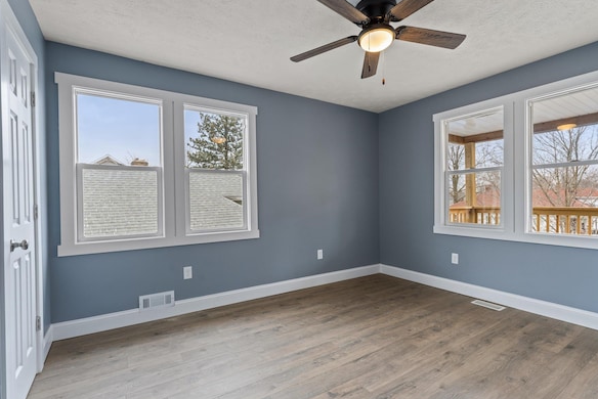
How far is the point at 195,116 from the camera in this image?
3412 millimetres

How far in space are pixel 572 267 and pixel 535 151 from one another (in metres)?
1.21

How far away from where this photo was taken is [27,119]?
82.7 inches

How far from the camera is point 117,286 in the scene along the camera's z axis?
292 centimetres

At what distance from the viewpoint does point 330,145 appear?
441 centimetres

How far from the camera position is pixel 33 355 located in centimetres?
209

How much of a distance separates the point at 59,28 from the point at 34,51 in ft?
1.27

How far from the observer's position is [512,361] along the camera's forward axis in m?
2.21

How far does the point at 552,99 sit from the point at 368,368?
318cm

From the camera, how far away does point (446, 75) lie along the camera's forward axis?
3.40 metres

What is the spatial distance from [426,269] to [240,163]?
289 cm

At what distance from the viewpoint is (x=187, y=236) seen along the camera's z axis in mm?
3272

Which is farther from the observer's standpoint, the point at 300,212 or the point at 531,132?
the point at 300,212

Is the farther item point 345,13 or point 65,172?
point 65,172

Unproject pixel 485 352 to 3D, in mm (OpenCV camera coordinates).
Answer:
(1468, 1201, 2350)

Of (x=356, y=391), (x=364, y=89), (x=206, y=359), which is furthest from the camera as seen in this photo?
(x=364, y=89)

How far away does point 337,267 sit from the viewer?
4450 mm

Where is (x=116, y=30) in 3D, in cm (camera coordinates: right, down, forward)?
(-148, -137, 251)

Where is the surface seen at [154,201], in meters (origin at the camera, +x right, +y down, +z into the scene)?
(-1.48, 0.02, 3.15)

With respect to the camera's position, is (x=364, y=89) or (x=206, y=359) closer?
(x=206, y=359)

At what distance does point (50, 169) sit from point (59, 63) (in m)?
0.93

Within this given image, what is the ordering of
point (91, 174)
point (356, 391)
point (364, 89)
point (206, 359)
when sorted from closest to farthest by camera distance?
point (356, 391), point (206, 359), point (91, 174), point (364, 89)

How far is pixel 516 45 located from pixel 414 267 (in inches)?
114
